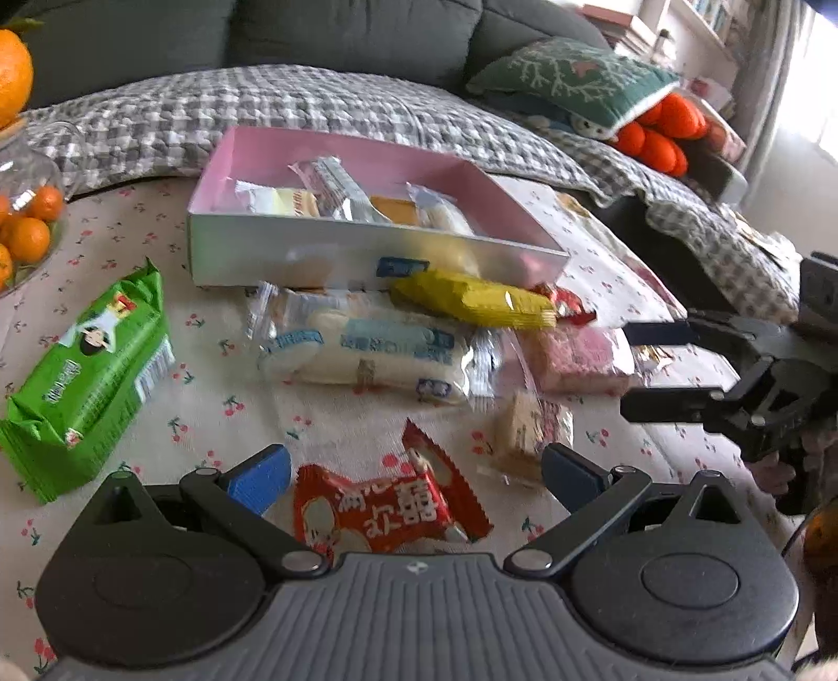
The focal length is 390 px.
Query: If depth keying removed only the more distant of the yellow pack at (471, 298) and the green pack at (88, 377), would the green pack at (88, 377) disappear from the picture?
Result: no
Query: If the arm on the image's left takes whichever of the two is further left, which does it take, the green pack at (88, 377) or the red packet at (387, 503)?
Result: the green pack
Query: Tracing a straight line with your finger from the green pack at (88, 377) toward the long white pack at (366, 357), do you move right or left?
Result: right
